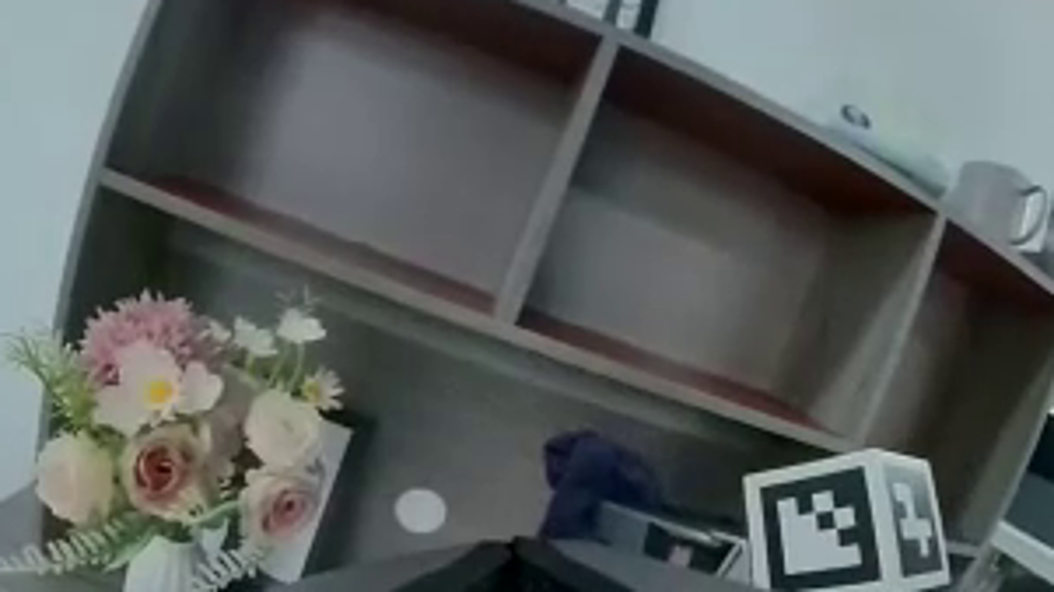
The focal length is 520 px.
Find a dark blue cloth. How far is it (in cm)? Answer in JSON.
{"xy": [590, 471], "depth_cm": 33.7}
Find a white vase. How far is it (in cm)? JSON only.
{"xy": [159, 572], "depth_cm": 28.7}
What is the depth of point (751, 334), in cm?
49.4
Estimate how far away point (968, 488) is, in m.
0.451
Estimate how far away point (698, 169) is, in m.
0.476
